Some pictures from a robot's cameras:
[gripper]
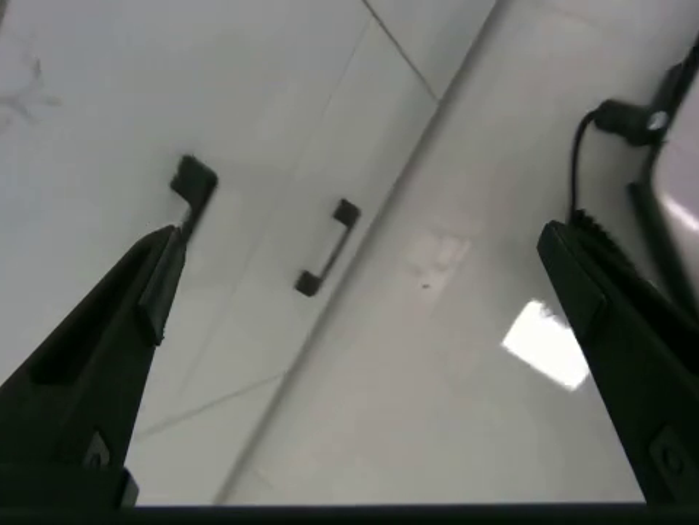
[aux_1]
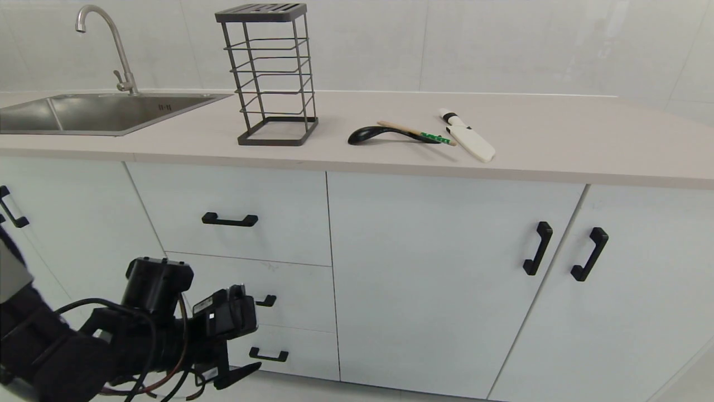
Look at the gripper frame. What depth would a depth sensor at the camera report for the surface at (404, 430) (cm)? 64.1cm
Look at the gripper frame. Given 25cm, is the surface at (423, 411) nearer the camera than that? nope
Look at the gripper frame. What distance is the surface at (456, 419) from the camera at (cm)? 61.6cm
